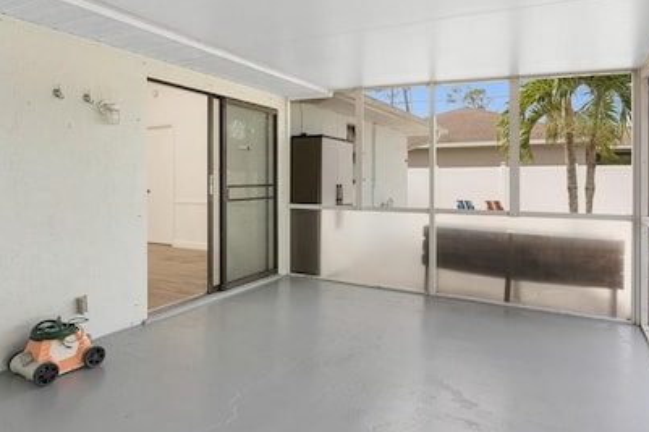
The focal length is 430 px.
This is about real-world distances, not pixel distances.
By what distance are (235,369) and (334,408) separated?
33.0 inches

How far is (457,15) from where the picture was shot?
2.73 metres

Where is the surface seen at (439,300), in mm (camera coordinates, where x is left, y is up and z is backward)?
(-1270, -907, -4749)

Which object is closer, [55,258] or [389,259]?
[55,258]

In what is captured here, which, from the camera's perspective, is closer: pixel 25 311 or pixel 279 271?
pixel 25 311

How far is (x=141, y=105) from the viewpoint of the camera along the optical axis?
3.74 metres

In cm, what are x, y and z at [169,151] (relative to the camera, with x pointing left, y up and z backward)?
(286, 122, -787)

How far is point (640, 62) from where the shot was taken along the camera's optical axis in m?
3.67

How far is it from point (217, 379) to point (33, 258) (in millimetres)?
1560

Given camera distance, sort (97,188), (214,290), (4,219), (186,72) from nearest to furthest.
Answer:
1. (4,219)
2. (97,188)
3. (186,72)
4. (214,290)

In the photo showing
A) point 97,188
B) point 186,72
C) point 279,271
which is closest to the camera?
point 97,188

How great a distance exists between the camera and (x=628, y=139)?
4.08 m

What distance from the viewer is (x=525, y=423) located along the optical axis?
2345 millimetres

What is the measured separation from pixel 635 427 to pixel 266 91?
4.67 metres

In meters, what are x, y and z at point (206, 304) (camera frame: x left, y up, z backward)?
(1.22, -0.90, -4.54)

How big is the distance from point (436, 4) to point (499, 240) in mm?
2857

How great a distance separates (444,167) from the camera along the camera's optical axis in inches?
196

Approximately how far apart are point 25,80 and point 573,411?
13.3 ft

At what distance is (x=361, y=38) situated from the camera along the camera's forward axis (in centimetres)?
325

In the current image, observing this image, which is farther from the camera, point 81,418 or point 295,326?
point 295,326

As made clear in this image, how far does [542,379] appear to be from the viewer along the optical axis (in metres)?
2.85

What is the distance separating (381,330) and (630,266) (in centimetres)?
252

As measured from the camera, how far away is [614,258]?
418 centimetres
